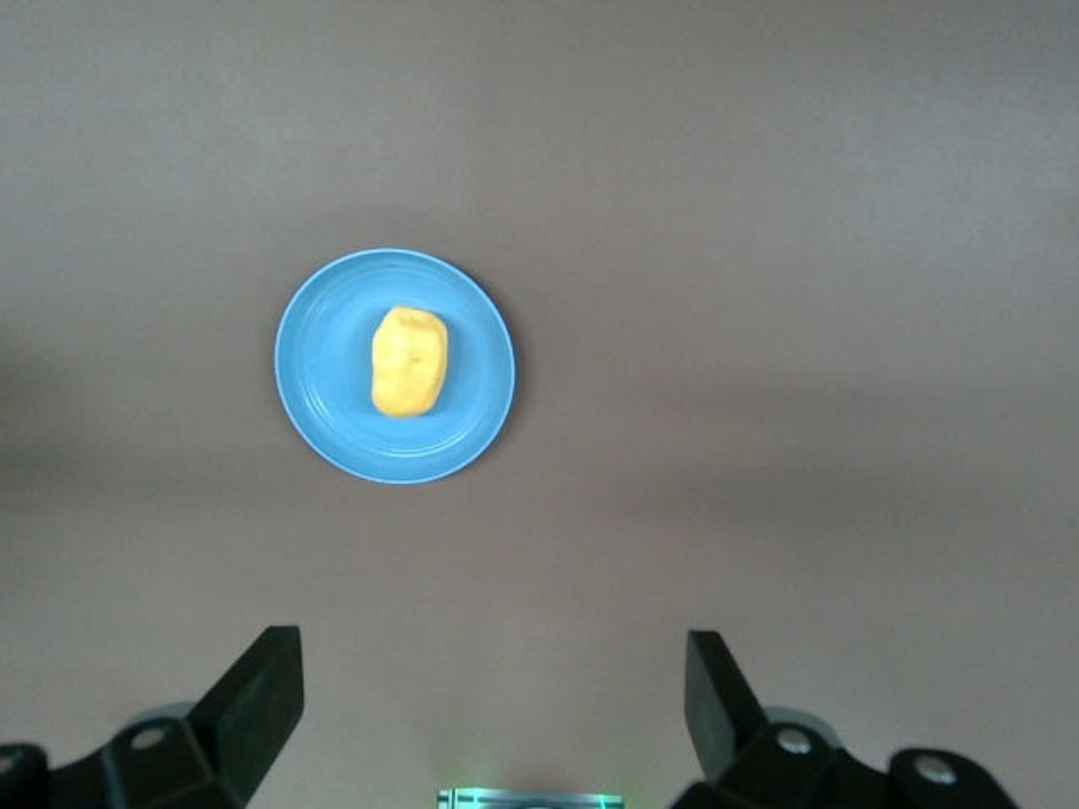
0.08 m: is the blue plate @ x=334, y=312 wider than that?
yes

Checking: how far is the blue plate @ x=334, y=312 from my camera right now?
~0.546 m

